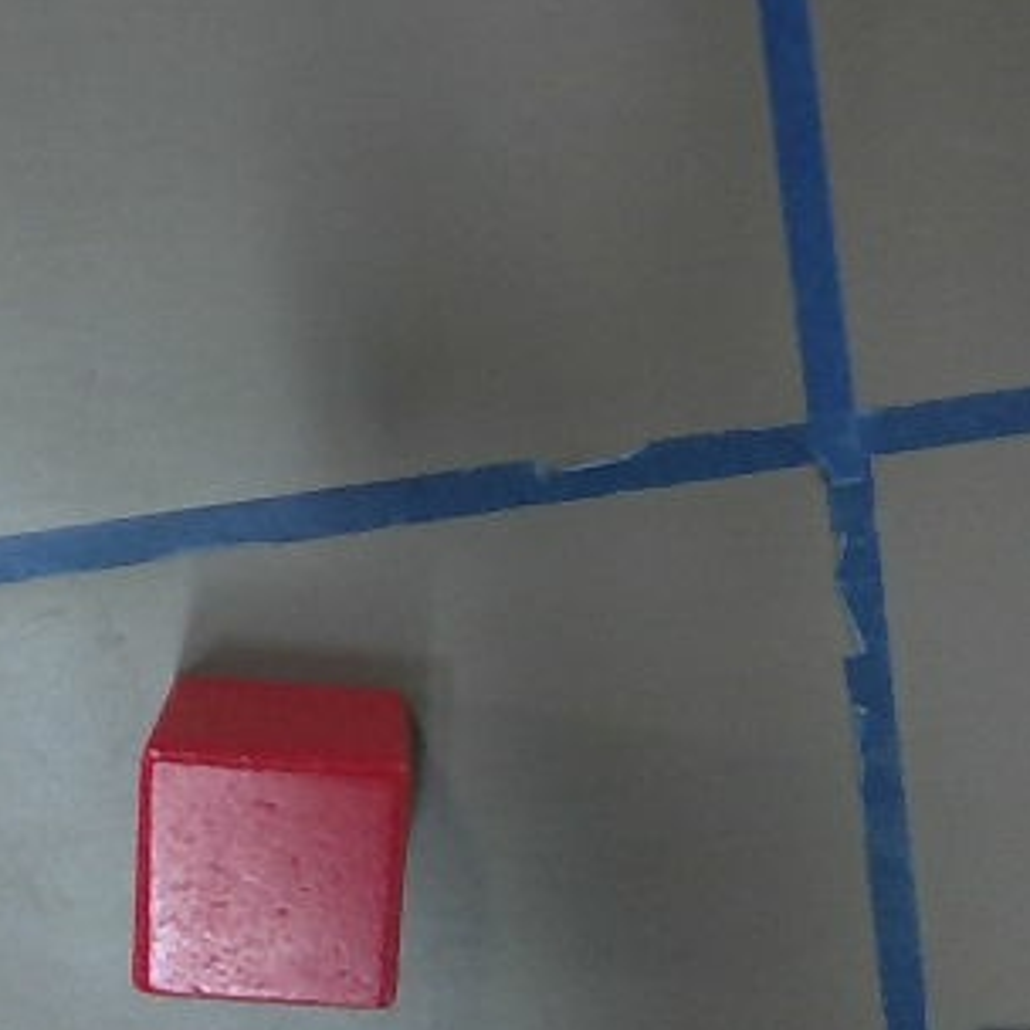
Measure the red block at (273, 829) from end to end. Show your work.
True span ≈ 6.2 cm
Edge pixels: (262, 997), (283, 686)
Span in the image = √((283 − 262)² + (997 − 686)²) = 312 px
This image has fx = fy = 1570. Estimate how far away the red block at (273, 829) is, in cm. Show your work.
Distance = focal length × true span ÷ span in the image = 1570 × 6.2 ÷ 312 = 31.2 cm
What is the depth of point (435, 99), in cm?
31.4
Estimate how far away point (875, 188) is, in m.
0.317
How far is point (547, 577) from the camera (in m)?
0.331
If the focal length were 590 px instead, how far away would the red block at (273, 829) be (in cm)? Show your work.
Distance = focal length × true span ÷ span in the image = 590 × 6.2 ÷ 312 = 11.7 cm
